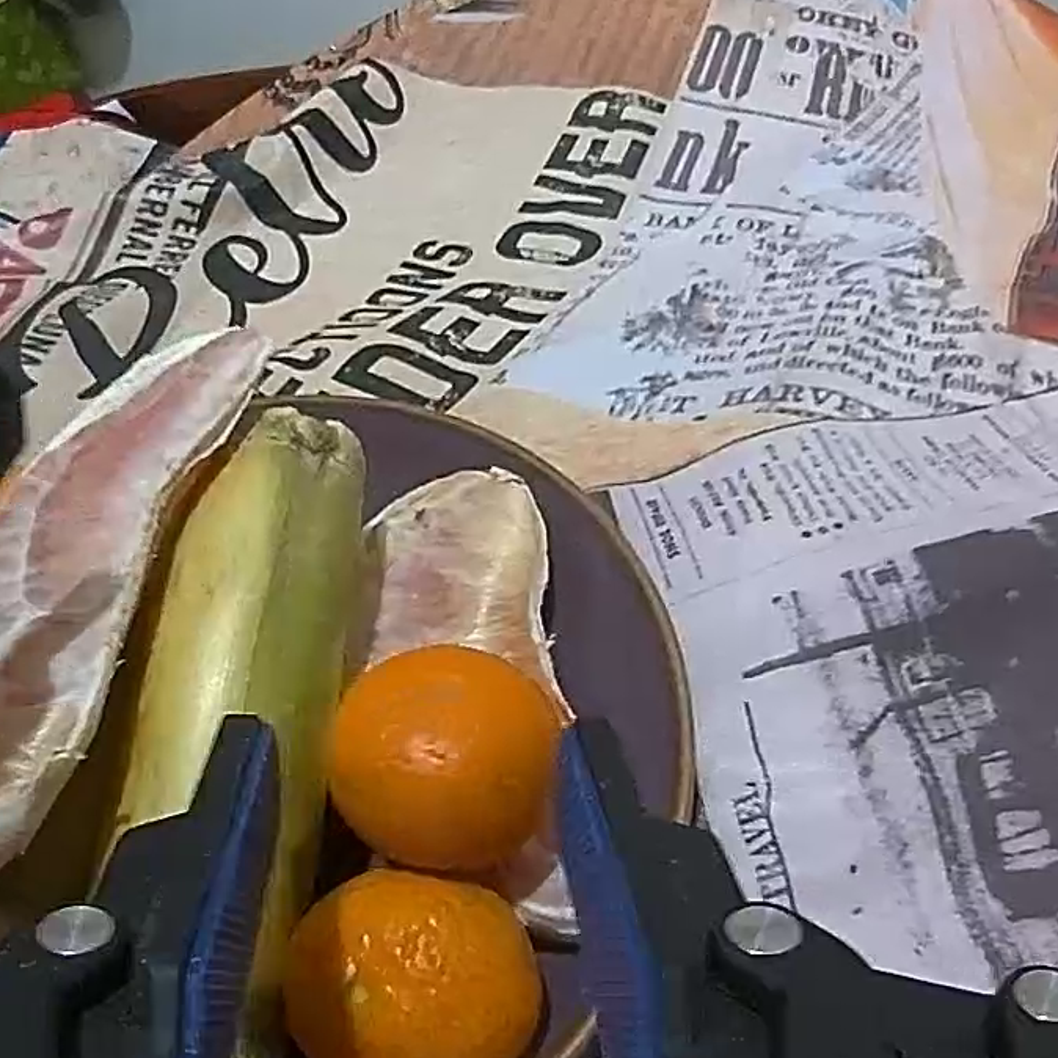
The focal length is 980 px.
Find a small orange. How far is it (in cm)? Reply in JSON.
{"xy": [440, 736], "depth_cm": 12.3}
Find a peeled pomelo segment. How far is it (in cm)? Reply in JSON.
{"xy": [22, 660], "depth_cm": 14.2}
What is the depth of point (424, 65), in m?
0.46
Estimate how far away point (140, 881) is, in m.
0.09
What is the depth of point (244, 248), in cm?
39.8
